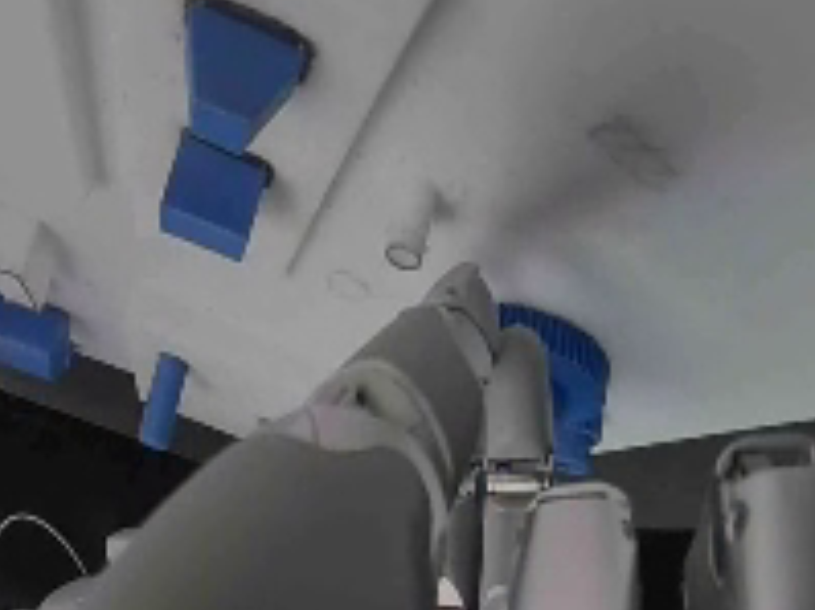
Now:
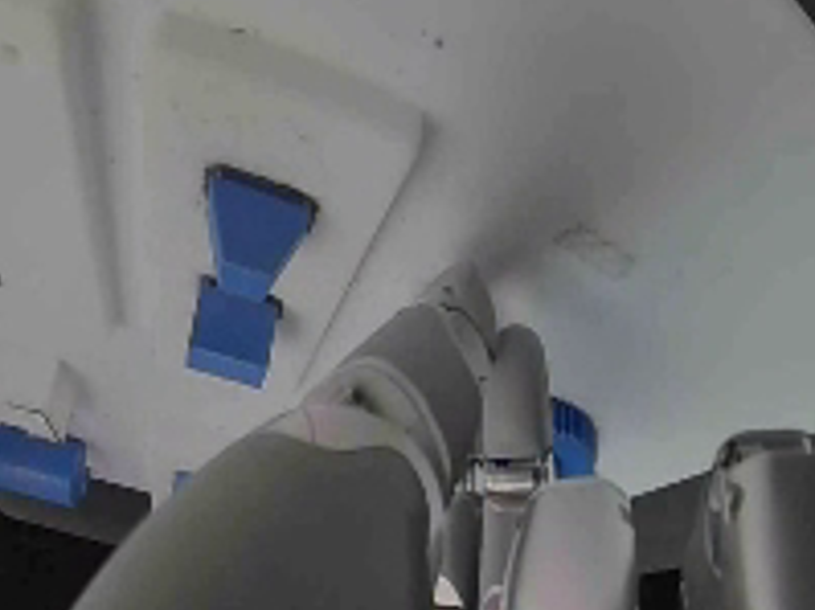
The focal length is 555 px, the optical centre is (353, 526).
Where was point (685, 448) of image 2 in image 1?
[702, 405]
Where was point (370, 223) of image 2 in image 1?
[374, 77]
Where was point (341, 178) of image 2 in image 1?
[343, 17]
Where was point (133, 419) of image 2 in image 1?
[115, 291]
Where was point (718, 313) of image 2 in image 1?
[762, 258]
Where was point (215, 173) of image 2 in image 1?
[196, 1]
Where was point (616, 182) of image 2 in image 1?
[666, 75]
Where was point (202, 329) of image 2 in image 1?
[179, 187]
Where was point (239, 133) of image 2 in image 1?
out of view
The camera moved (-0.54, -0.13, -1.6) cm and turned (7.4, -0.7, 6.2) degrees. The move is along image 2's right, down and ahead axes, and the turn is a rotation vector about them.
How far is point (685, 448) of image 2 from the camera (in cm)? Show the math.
In image 1: (702, 405)
Lens distortion: too large to triangulate
Depth by eye ≈ 18.3 cm
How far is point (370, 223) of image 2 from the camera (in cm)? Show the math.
In image 1: (374, 77)
Lens distortion: too large to triangulate
Depth by eye ≈ 11.1 cm
